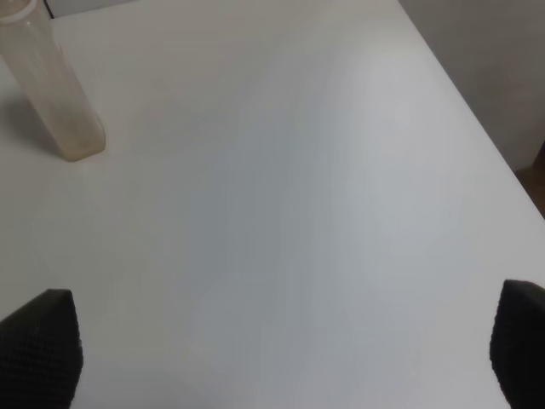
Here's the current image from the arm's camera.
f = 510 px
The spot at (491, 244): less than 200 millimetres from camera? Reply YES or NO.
NO.
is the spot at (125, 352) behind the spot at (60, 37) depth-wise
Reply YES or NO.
NO.
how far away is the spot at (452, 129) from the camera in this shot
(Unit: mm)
465
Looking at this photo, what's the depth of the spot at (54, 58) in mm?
418
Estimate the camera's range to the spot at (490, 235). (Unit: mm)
393
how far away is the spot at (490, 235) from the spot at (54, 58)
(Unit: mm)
369
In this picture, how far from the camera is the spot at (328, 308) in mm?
366
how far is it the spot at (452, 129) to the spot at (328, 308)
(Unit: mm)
212
